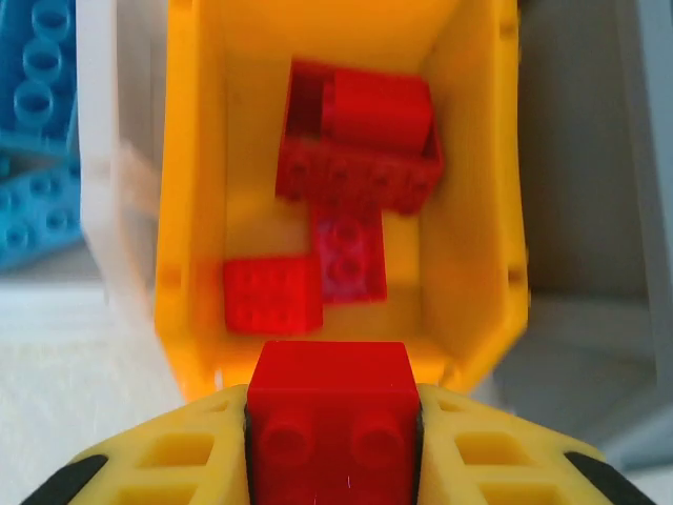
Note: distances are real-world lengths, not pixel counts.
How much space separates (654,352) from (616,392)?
2.2 centimetres

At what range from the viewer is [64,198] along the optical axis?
6.71 inches

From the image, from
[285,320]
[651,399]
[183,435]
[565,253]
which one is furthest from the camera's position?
[285,320]

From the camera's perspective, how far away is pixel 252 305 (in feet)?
0.553

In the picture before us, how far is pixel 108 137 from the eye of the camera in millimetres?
123

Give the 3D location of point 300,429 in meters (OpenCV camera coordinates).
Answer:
(-0.005, 0.029, 0.069)

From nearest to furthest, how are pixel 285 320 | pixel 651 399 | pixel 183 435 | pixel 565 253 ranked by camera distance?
pixel 183 435 → pixel 651 399 → pixel 565 253 → pixel 285 320

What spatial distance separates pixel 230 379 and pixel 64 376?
91mm

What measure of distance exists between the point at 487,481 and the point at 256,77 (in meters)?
0.195

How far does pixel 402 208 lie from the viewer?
176mm

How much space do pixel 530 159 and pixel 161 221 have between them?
0.445 feet

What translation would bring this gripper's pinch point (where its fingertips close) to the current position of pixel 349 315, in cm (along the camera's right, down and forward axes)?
(0.9, -0.5, 11.4)

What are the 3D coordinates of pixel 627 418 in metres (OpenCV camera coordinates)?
(0.089, 0.049, 0.122)

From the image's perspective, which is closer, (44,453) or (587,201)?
(587,201)

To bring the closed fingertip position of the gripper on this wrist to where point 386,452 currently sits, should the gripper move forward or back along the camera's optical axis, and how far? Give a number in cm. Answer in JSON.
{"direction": "back", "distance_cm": 2.3}

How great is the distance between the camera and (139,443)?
2.55 inches

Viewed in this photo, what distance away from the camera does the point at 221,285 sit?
6.94 inches

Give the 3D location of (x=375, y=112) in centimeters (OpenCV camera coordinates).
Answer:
(1.8, -5.6, 16.3)

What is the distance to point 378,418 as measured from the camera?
0.070 meters

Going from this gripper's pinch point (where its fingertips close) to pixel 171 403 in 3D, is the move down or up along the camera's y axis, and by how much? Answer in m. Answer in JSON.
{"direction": "down", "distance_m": 0.036}

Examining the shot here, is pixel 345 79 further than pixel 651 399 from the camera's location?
Yes

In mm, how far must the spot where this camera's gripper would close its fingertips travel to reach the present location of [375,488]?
22

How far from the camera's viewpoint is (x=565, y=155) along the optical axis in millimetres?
141

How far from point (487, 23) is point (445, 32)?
31 mm

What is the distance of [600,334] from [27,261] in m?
0.221

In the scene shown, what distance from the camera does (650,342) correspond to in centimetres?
11.2
